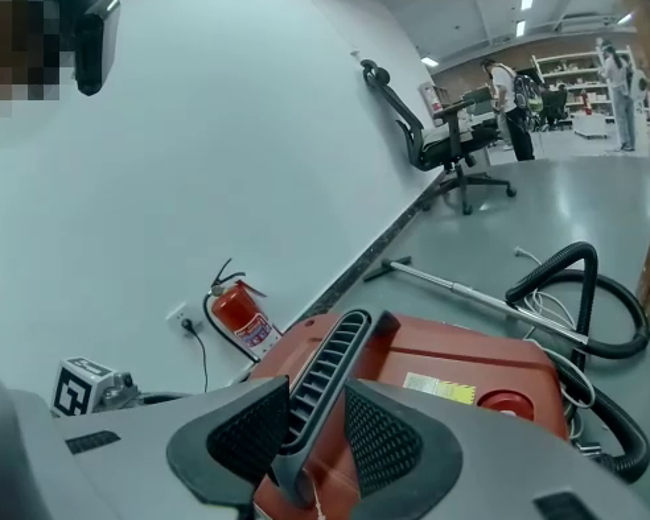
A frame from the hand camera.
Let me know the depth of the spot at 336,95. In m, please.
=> 0.989
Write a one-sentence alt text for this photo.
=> A tilted wide-angle view of a workspace with a gripper in the foreground, a wheeled office chair by a pale wall, a hose on the floor and people in the background.
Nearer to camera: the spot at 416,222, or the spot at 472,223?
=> spot at 472,223
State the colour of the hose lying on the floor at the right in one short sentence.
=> The hose is black.
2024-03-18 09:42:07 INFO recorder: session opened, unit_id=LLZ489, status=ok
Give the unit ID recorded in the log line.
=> LLZ489
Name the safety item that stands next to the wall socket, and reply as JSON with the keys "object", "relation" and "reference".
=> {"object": "fire extinguisher", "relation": "next to", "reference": "wall socket"}
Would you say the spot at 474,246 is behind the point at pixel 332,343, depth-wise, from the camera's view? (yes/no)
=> Yes
